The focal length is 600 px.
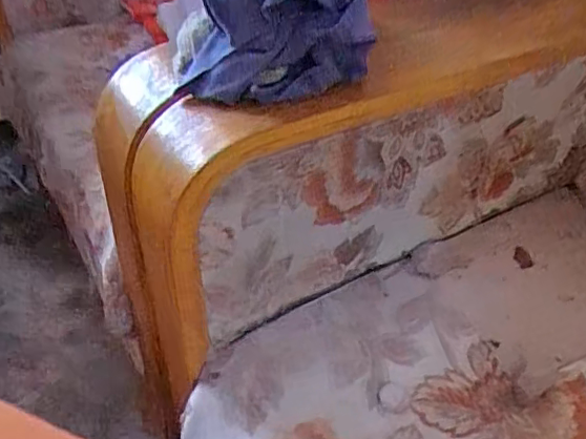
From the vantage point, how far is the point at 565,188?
27.54 inches

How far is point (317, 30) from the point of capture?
0.441 meters

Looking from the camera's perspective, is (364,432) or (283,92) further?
(364,432)

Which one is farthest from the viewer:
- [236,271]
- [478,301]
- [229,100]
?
[478,301]

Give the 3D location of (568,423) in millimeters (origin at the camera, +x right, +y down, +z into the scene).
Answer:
(247, 183, 535)

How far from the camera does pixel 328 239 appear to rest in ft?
1.752

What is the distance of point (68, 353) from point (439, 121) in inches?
28.47

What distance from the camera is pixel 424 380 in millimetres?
543

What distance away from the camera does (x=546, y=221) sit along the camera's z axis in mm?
677

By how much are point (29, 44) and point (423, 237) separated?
770mm

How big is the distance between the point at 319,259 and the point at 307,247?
24 millimetres

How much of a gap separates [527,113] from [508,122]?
0.022 m

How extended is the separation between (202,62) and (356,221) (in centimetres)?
19.1

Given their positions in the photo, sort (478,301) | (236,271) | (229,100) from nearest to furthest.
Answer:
1. (229,100)
2. (236,271)
3. (478,301)

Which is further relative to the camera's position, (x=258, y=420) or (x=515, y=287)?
(x=515, y=287)

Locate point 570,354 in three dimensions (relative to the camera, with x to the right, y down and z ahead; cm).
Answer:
(26.9, 13.1, 58.0)

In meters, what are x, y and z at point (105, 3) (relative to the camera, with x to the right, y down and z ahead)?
(-0.338, -0.388, 1.097)

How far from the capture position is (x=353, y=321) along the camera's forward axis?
0.566 metres

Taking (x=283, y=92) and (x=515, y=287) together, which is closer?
(x=283, y=92)

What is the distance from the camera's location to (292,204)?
48.7 cm

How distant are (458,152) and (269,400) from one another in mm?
285

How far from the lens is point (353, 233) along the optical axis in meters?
0.543

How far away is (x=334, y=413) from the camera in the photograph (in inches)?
20.11
